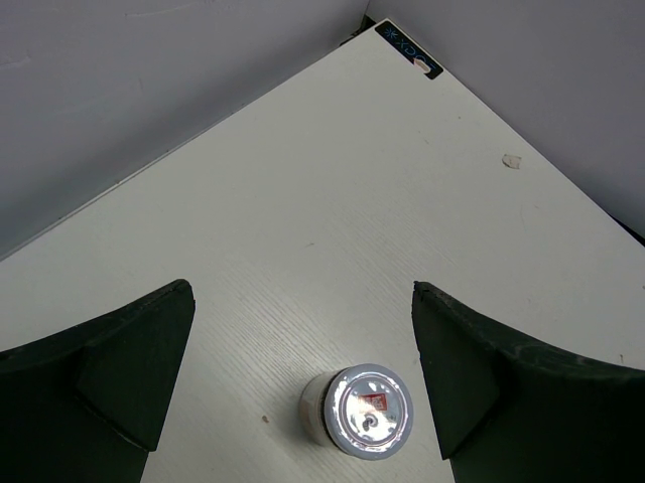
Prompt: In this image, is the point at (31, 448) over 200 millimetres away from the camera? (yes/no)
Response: No

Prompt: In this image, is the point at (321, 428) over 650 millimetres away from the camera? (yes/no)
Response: No

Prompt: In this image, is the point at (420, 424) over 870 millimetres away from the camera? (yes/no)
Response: No

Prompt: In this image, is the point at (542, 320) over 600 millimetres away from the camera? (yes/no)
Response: No

